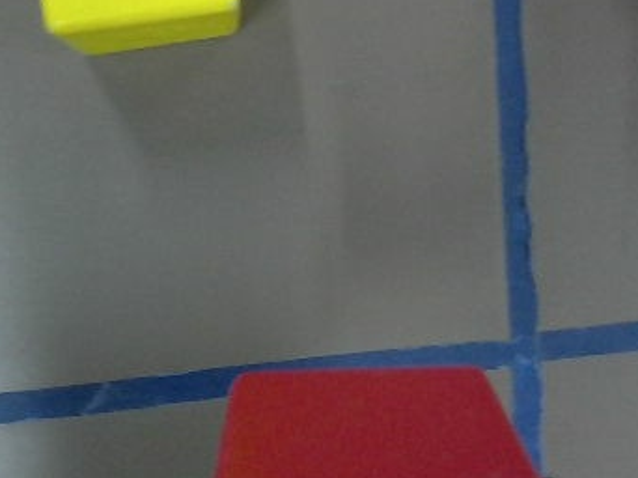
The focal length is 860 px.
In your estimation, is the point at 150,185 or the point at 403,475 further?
the point at 150,185

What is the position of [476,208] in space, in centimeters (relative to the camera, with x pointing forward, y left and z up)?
(27.9, -5.1, 1.0)

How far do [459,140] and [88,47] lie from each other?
4.63 inches

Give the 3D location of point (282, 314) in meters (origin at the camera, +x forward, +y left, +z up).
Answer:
(0.277, 0.012, -0.024)

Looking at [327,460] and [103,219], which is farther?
[103,219]

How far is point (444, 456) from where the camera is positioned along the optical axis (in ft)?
0.441

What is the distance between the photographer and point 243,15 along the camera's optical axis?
0.267 meters

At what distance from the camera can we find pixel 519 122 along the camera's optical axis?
0.278 metres

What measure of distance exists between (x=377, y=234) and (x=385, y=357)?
40 mm

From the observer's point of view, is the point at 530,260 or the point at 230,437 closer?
the point at 230,437

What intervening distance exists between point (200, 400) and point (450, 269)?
90 millimetres

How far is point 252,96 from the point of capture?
27.0 centimetres

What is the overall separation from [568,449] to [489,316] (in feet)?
0.171

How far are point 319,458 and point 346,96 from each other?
0.520 ft

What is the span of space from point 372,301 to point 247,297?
0.040m

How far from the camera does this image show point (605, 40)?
278 mm

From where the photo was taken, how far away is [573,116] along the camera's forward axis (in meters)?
0.279

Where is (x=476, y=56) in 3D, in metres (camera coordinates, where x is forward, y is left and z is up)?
(0.275, -0.050, 0.058)

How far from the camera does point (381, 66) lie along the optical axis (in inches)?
10.72

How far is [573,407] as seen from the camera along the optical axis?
0.288 m

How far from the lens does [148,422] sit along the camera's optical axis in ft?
0.906
